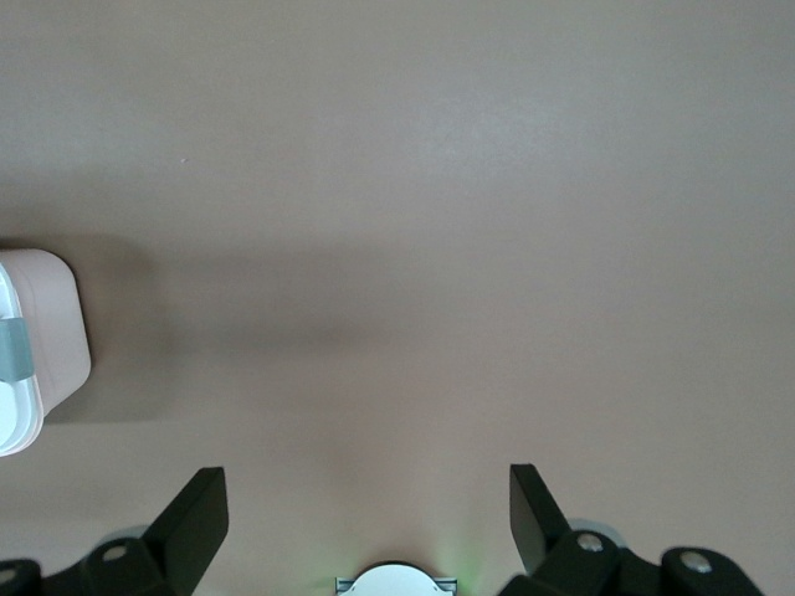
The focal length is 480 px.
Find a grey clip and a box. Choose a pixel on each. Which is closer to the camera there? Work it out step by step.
Grey clip: pixel (11, 348), depth: about 48.2 cm
Box: pixel (49, 334), depth: about 54.2 cm
Comparison: 48.2 < 54.2
Answer: grey clip
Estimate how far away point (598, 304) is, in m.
0.622
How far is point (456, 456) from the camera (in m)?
0.679
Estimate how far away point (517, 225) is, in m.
0.599
